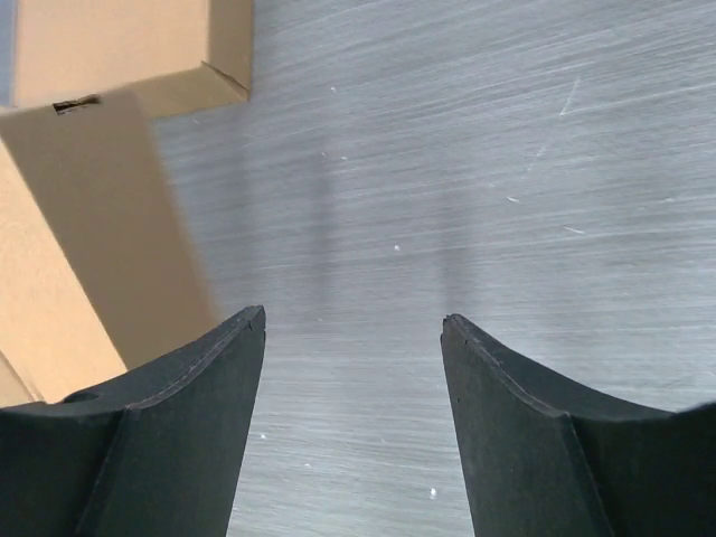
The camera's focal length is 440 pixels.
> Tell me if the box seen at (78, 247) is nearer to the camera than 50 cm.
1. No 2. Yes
2
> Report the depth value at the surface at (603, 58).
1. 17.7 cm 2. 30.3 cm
2
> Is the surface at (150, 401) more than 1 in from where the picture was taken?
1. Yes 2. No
1
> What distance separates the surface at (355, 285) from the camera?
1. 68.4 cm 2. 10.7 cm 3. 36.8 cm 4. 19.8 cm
3
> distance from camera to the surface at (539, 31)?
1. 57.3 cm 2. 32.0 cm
2
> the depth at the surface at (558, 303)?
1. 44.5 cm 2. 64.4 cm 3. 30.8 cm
3
